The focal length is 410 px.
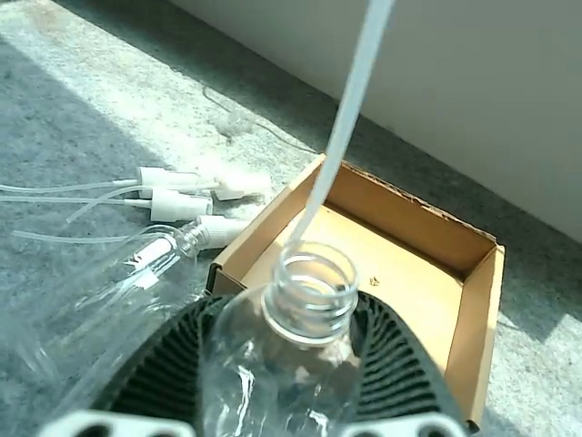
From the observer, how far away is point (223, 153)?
362 millimetres

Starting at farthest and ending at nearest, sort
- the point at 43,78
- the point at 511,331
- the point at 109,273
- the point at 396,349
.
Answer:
the point at 43,78 > the point at 511,331 > the point at 109,273 > the point at 396,349

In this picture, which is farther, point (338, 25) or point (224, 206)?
point (338, 25)

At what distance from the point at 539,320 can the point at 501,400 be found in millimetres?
91

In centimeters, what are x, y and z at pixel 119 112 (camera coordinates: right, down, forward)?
(-16.1, -9.4, 36.4)

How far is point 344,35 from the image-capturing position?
0.464 m

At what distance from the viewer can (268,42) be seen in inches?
20.67

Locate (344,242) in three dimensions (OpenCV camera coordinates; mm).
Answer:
(33, 18, 317)

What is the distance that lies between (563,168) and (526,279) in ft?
0.411

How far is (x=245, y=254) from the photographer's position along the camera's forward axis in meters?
0.247

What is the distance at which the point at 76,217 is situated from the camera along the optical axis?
0.880 feet

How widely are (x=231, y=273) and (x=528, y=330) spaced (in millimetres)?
225

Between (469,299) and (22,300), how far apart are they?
10.87 inches

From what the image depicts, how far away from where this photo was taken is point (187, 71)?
45.2 centimetres

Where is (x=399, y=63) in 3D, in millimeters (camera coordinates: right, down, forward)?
(105, -167, 441)

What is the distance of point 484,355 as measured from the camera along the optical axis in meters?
0.223

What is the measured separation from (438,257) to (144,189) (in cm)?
22.8

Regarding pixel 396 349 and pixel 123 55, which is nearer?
pixel 396 349

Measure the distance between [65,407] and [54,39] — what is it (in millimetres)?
393

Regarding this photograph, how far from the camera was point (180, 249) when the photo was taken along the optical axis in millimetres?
271

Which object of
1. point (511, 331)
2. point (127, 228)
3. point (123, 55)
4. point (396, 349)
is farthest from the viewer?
point (123, 55)

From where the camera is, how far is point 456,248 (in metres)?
0.317
